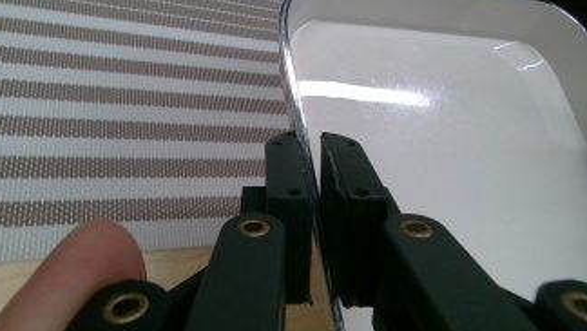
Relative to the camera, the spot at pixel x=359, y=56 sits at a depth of 16.9 cm.
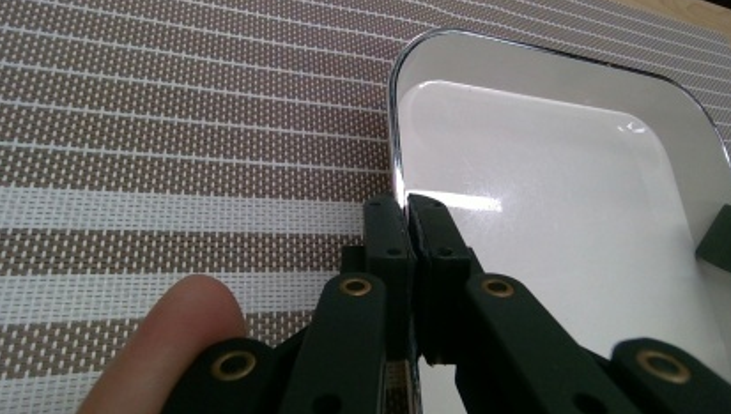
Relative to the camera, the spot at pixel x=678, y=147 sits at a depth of 18.2 cm.
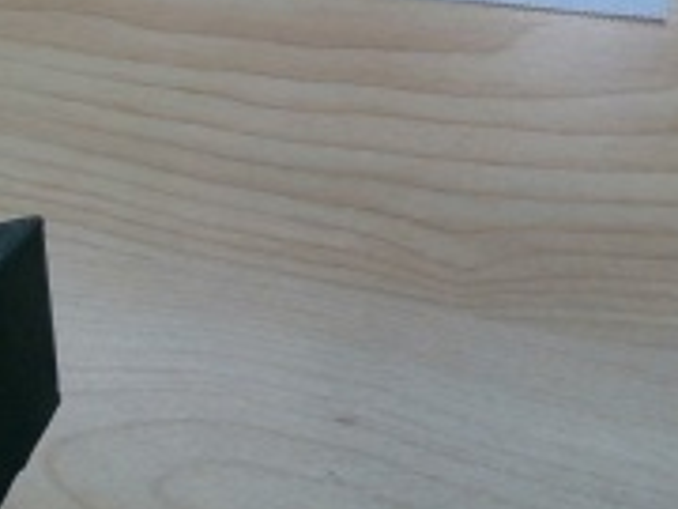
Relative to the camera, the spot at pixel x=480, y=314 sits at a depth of 16.2 cm.
